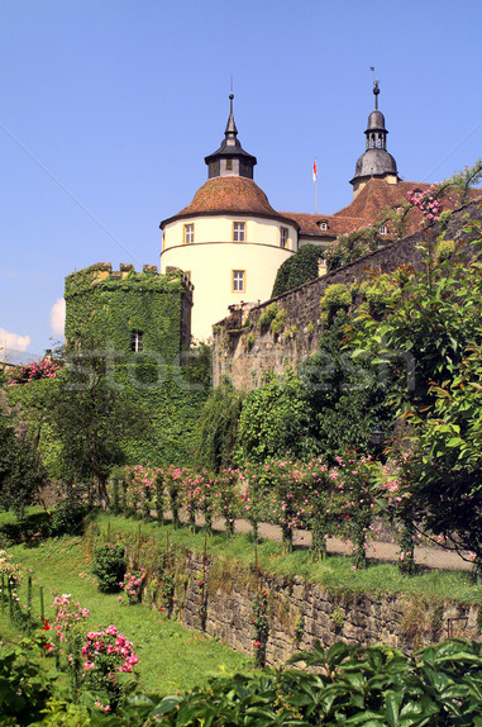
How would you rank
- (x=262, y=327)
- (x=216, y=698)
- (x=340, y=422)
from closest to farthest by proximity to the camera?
(x=216, y=698), (x=340, y=422), (x=262, y=327)

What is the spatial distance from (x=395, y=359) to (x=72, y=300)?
2456 cm

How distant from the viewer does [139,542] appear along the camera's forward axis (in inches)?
680

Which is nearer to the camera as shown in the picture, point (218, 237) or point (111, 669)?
point (111, 669)

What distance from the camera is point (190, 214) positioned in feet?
146

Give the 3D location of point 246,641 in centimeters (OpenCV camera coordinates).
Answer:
(8, 438, 1260)

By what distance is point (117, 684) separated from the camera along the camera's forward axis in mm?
9765

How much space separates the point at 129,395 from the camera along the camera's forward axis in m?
28.9

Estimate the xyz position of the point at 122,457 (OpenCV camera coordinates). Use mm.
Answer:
(-3605, 2857, 24240)

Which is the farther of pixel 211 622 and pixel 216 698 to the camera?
pixel 211 622

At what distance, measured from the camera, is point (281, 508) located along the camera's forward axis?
1338cm

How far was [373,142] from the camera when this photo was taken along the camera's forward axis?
6861 centimetres

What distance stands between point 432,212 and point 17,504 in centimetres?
1430

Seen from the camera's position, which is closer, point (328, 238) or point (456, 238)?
point (456, 238)

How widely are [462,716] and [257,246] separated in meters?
40.9

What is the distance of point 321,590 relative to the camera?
11.0 m

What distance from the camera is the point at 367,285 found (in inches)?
708

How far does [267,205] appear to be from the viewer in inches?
1814

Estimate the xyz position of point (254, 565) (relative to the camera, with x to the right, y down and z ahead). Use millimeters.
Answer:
(223, 3227, 12792)

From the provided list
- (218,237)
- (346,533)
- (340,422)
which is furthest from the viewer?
(218,237)

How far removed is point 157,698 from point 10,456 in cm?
2223

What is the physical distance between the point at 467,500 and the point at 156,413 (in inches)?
876

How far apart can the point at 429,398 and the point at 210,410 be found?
19633mm
